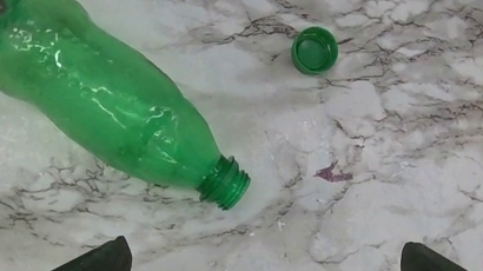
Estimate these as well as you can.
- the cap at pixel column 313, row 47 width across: 3.2 cm.
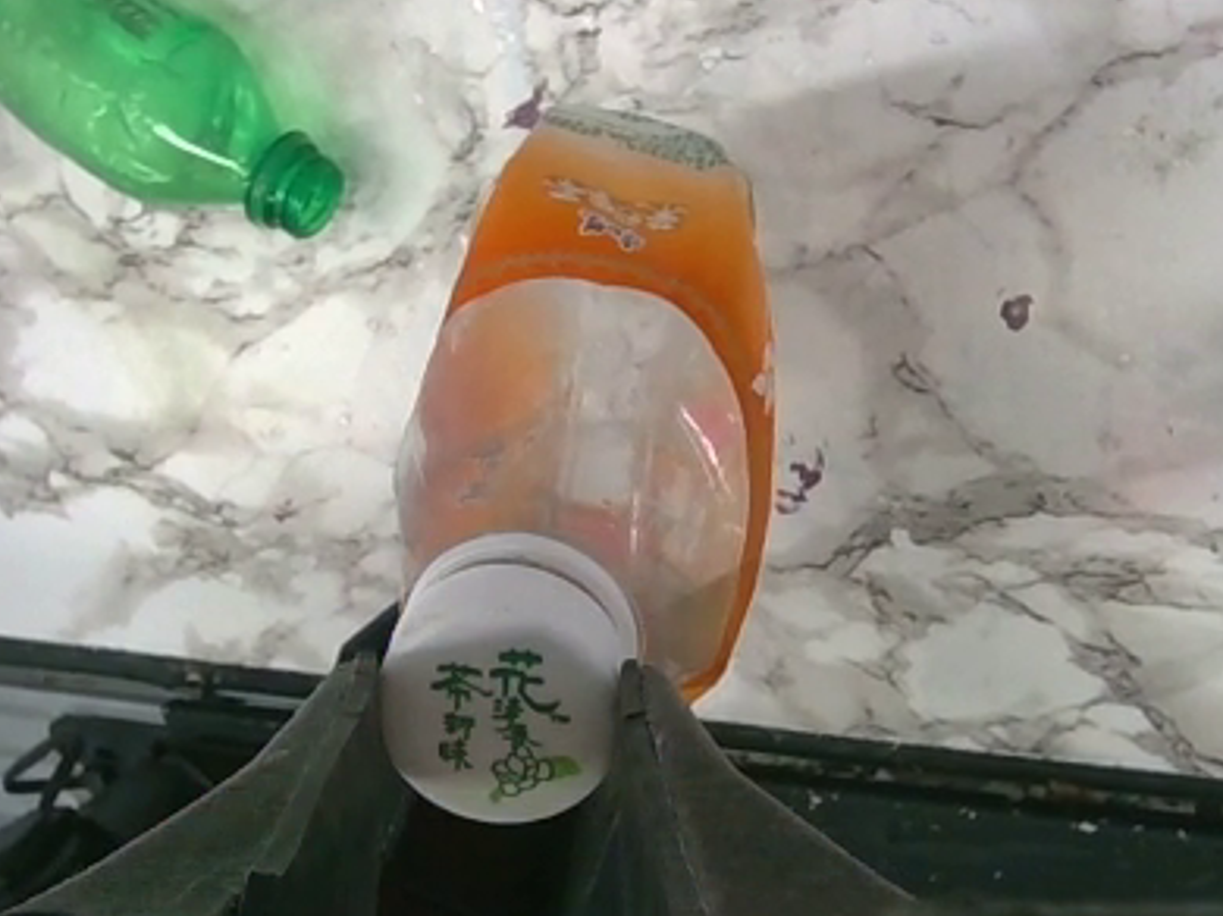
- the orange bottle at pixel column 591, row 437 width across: 5.7 cm.
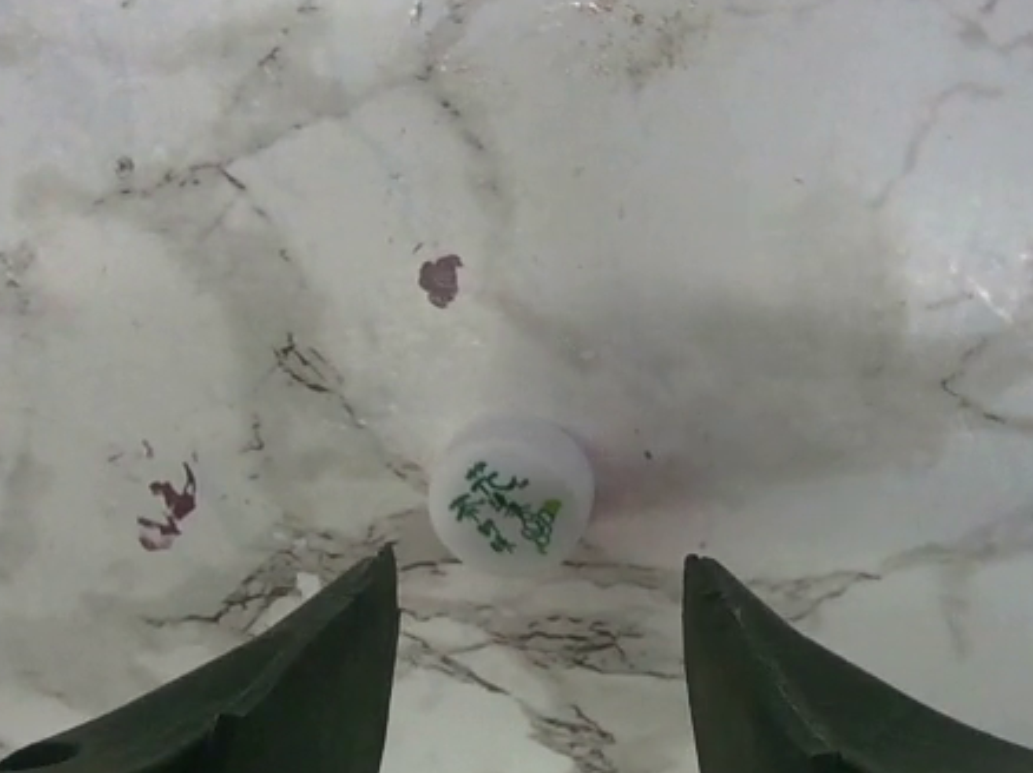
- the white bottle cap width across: 3.0 cm.
